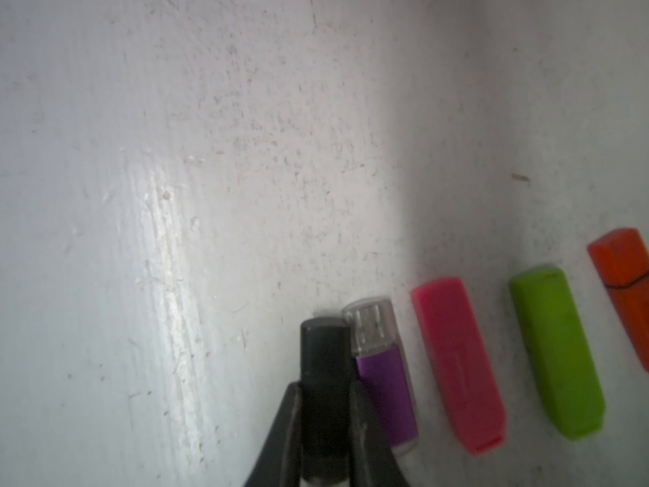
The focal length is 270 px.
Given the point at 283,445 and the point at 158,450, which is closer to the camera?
the point at 283,445

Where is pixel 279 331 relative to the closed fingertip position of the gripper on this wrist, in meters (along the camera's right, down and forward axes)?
(-0.017, -0.020, 0.005)

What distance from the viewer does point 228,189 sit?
102 millimetres

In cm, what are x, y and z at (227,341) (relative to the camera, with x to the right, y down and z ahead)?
(-3.5, 3.3, 9.9)

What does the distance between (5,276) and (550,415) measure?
0.664ft

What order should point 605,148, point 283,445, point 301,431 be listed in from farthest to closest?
point 605,148 → point 301,431 → point 283,445

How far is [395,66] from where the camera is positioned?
0.360ft

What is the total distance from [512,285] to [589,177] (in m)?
0.057

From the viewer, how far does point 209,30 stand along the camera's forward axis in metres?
0.105

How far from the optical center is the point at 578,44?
117 mm

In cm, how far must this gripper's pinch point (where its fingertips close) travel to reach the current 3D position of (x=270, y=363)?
2.3

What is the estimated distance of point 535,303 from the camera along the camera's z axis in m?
0.101

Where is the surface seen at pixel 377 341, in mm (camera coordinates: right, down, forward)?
(19, 32, 96)

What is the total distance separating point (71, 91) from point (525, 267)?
18.4 cm

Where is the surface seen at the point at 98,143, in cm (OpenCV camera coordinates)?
(-8.2, -3.4, 9.9)

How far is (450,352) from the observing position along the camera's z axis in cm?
9.7

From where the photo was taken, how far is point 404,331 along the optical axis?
105mm

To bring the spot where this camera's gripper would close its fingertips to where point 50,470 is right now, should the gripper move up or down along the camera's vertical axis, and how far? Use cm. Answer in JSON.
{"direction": "down", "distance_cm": 2.1}

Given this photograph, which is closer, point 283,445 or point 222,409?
point 283,445

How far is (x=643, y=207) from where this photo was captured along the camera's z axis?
116mm

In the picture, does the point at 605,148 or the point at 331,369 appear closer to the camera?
the point at 331,369

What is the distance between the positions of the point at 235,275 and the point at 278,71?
0.246ft

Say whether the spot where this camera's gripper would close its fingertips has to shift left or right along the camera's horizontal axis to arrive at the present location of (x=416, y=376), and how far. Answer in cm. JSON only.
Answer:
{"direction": "right", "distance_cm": 3.4}

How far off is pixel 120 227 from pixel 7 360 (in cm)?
5.5

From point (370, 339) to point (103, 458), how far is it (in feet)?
0.325

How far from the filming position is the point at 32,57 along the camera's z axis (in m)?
0.099

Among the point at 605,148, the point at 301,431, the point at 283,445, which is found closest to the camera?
the point at 283,445
